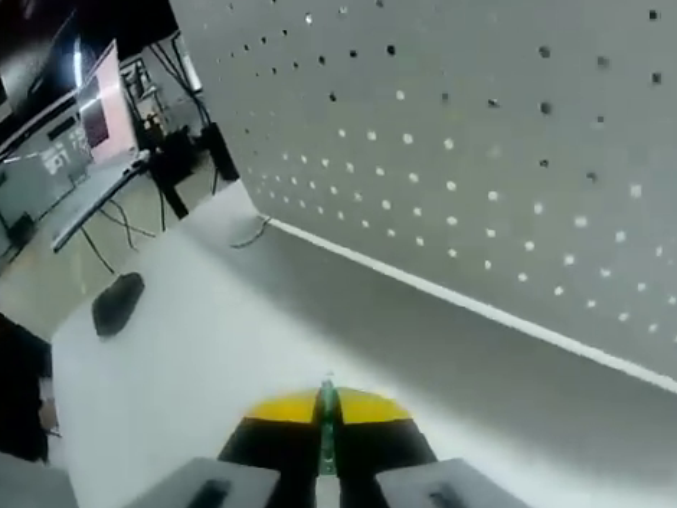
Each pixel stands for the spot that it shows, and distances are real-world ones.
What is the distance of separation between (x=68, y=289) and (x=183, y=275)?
9.323ft

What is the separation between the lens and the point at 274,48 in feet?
0.57

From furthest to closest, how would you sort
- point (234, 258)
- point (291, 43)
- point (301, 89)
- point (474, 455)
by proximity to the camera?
point (234, 258) > point (301, 89) > point (291, 43) > point (474, 455)

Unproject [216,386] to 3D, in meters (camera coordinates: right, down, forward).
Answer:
(-0.098, 0.109, 0.218)

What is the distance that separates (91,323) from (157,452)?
25.8 cm

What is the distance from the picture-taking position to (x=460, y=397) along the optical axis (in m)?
0.17

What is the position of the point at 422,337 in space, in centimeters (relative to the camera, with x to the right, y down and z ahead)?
(6.2, 6.1, 21.3)

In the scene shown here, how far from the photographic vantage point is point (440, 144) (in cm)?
15.0

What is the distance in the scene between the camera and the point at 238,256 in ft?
1.13

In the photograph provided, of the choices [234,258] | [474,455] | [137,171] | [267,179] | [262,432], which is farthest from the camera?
[137,171]

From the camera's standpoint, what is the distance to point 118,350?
269mm

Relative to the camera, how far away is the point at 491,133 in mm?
125

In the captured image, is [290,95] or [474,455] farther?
[290,95]

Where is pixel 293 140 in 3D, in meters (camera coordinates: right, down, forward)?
(-0.036, -0.093, 0.234)

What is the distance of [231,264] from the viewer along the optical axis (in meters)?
0.34

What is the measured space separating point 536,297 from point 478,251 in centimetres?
5.0

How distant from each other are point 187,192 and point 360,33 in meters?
3.05

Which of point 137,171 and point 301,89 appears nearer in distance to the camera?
point 301,89

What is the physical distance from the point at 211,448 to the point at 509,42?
295 mm

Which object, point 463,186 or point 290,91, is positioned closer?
point 463,186

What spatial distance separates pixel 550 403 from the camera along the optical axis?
14.5 cm

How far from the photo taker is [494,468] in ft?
0.42

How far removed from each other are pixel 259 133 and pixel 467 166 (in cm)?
19.1
